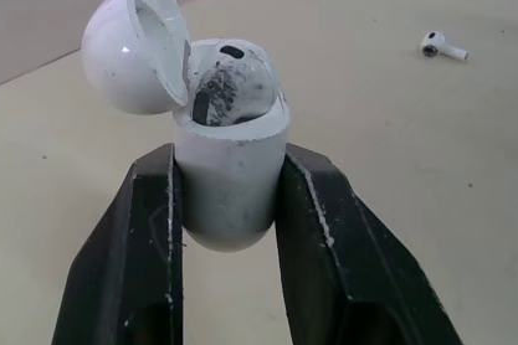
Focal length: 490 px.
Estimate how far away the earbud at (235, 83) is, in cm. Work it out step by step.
Physical size ≈ 1.5 cm
Endpoints: (194, 83), (277, 83)
Apparent size = 277 − 194 = 83 px
Depth = focal length × physical size / apparent size = 490 × 1.5 / 83 = 8.9 cm
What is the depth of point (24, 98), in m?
0.250
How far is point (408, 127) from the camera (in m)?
0.234
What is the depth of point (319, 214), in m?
0.071
